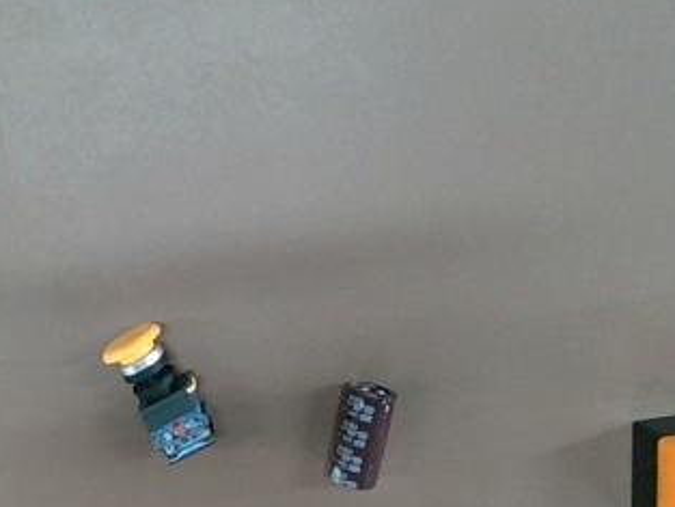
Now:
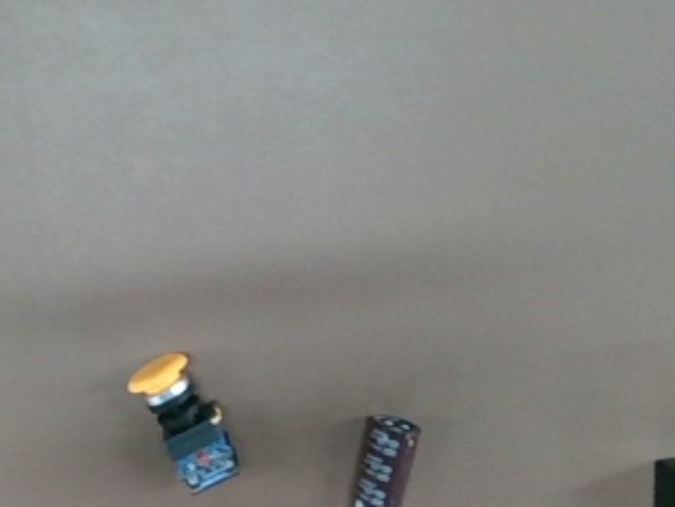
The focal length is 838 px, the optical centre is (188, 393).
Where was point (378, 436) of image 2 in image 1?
[354, 403]
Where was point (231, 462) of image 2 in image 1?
[208, 431]
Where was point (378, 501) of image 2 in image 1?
[355, 467]
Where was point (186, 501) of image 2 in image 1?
[164, 471]
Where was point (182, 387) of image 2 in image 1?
[156, 356]
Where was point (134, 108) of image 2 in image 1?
[102, 76]
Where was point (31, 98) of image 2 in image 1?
out of view
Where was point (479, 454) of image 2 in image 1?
[457, 418]
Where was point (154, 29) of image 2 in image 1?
out of view
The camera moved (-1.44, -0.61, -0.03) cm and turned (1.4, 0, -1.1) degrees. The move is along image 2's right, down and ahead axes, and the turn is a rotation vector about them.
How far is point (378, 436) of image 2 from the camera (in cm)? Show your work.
Same point in image 1: (354, 403)
Lens distortion: small
Without the rotation = (354, 403) rotated by (-1.4, 0, 1.1) degrees = (354, 427)
Parallax in x = 354 - 378 = -24 px
Pixels from centre = 354 - 188 = 166 px
Depth = (focal length · move right - pixels from centre · move ahead) / parallax = (838 · (-1.44) - 166 · (-0.03)) / (-24) = (-1206.72 - (-4.98)) / (-24) = -1201.74 / (-24) = 50.1 cm
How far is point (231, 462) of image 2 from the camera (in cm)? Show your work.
Same point in image 1: (208, 431)
Lens distortion: small
Without the rotation = (208, 431) rotated by (-1.4, 0, 1.1) degrees = (207, 452)
Parallax in x = 207 - 231 = -24 px
Pixels from centre = 207 - 188 = 19 px
Depth = (focal length · move right - pixels from centre · move ahead) / parallax = (838 · (-1.44) - 19 · (-0.03)) / (-24) = (-1206.72 - (-0.57)) / (-24) = -1206.15 / (-24) = 50.3 cm
